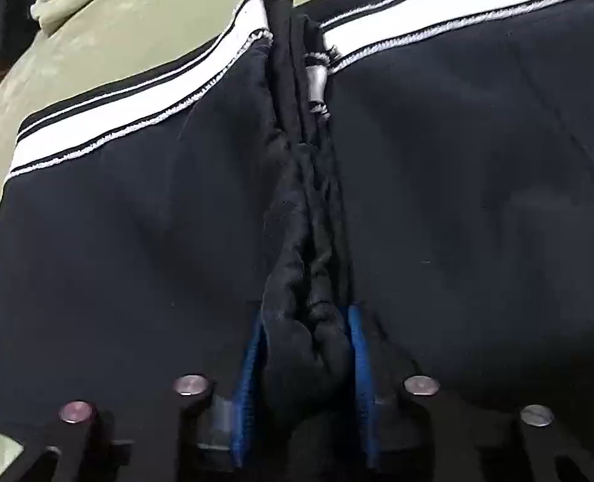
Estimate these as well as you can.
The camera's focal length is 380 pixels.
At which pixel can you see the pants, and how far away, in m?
[488, 179], 0.12 metres

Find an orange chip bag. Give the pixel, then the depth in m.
This photo doesn't show any orange chip bag.

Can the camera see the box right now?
no

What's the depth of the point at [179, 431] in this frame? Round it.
approximately 0.06 metres

